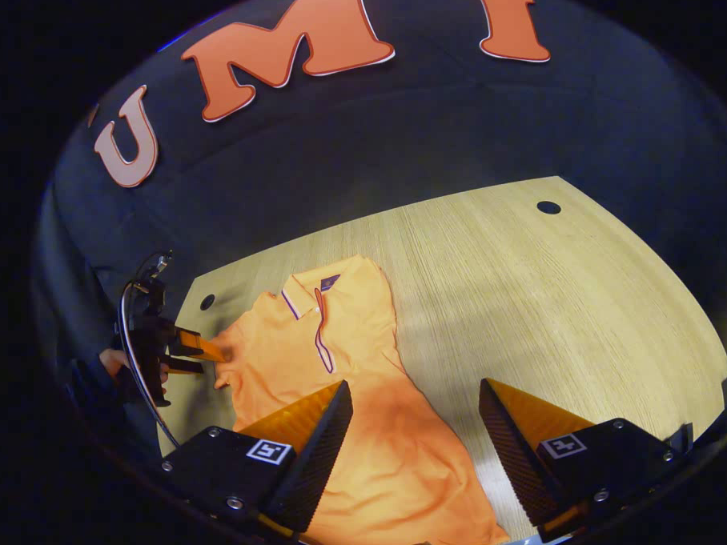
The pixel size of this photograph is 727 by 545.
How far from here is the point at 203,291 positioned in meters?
0.582

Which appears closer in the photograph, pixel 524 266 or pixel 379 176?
pixel 524 266

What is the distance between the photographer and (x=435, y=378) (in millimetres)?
263

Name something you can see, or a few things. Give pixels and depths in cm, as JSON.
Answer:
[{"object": "pale wooden table", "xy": [533, 304], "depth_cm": 28.4}]

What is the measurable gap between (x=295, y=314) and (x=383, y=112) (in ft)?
1.375

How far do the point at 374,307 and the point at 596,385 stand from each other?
0.315m

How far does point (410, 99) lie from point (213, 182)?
426mm

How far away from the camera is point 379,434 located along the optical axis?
22.8 cm

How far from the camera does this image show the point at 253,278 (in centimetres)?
54.5

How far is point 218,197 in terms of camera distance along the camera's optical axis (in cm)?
48.5

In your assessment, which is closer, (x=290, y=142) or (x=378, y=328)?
(x=378, y=328)

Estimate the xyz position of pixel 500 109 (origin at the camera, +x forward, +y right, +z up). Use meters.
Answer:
(0.340, 0.239, 0.359)

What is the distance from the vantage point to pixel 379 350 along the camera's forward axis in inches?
11.96

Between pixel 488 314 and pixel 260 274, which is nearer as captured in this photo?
pixel 488 314

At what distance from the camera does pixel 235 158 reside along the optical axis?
0.415m

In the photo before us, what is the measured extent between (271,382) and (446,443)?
244 millimetres

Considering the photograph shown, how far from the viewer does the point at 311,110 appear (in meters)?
0.354

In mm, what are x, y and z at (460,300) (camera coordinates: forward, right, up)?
(332, 133, -44)
